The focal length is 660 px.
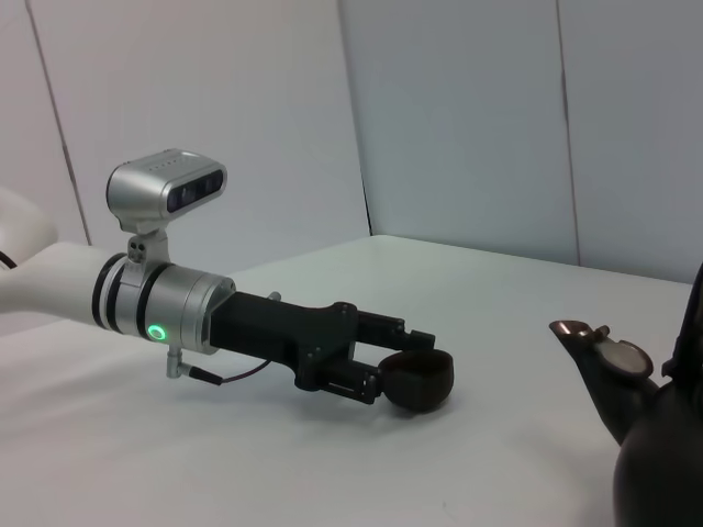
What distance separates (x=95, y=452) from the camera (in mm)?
457

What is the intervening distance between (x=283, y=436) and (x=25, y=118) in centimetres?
53.4

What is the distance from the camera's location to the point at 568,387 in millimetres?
450

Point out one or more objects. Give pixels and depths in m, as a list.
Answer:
- teacup [420, 380]: 0.432 m

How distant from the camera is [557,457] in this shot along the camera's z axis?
371 mm

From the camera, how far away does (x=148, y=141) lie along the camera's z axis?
83.4 centimetres

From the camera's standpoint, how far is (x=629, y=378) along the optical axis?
27.9 cm

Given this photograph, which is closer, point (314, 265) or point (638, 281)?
point (638, 281)

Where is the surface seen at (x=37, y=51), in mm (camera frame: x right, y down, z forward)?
(-360, -241, 754)

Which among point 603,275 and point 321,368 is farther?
point 603,275

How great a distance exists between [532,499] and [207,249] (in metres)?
0.643

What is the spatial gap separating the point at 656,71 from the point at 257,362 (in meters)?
0.431

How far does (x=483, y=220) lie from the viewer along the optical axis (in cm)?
82.6

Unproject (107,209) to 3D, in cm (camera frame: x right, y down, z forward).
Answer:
(-30.9, -6.9, 82.1)

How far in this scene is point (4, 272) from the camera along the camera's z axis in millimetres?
459

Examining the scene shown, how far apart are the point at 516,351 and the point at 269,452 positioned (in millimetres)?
210

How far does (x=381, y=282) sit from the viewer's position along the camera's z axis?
0.769 m

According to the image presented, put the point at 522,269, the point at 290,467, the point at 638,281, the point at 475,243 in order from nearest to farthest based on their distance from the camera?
the point at 290,467 → the point at 638,281 → the point at 522,269 → the point at 475,243
